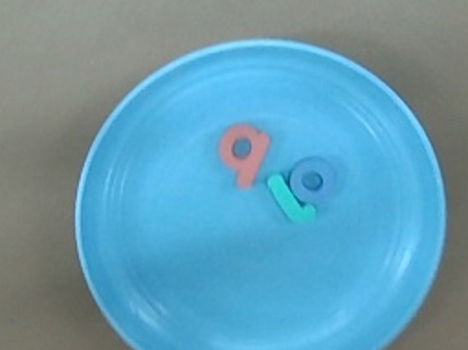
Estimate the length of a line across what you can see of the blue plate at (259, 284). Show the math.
Real size ≈ 19.8 cm
Edges: (76, 218), (445, 218)
Size in pixels = 445 - 76 = 369 px
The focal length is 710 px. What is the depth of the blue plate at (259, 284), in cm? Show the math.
Depth = focal length · real size / size in pixels = 710 · 19.8 / 369 = 38.1 cm
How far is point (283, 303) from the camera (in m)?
0.410
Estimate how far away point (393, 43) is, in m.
0.374
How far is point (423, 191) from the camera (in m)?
0.383
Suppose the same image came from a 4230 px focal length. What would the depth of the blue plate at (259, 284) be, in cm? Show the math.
Depth = focal length · real size / size in pixels = 4230 · 19.8 / 369 = 227.0 cm
